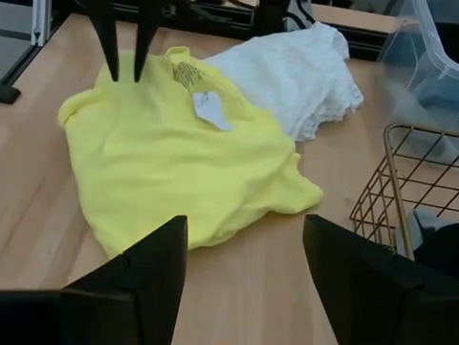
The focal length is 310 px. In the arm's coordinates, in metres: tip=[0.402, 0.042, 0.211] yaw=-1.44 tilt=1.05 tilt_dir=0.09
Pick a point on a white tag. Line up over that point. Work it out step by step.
White tag: pixel (207, 101)
Going straight down, the gripper lands: below the image
Gap right in the image ≈ -0.011 m
Gap up in the image ≈ 0.214 m
Image right, in the arm's axes = (cos(yaw), sin(yaw)) = (cos(-1.44), sin(-1.44)) = (0.130, -0.991)
Image up, in the arm's axes = (-sin(yaw), cos(yaw)) = (0.991, 0.130)
Move = gap right × image right + gap up × image up = -0.011 × (0.130, -0.991) + 0.214 × (0.991, 0.130) = (0.211, 0.039) m
New position = tip + move = (0.402, 0.042) + (0.211, 0.039) = (0.613, 0.081) m
Length of the move = √(0.211² + 0.039²) = 0.215 m
Already lined up (within 0.02 m)? 0.215 ≥ 0.02, so no
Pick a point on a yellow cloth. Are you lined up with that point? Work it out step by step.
Yellow cloth: pixel (163, 167)
Going straight down, the gripper lands: below the image
Gap right in the image ≈ -0.051 m
Gap up in the image ≈ 0.139 m
Image right, in the arm's axes = (cos(yaw), sin(yaw)) = (cos(-1.44), sin(-1.44)) = (0.130, -0.991)
Image up, in the arm's axes = (-sin(yaw), cos(yaw)) = (0.991, 0.130)
Move = gap right × image right + gap up × image up = -0.051 × (0.130, -0.991) + 0.139 × (0.991, 0.130) = (0.131, 0.069) m
New position = tip + move = (0.402, 0.042) + (0.131, 0.069) = (0.533, 0.111) m
Length of the move = √(0.131² + 0.069²) = 0.148 m
Lined up (within 0.02 m)? 0.148 ≥ 0.02, so no
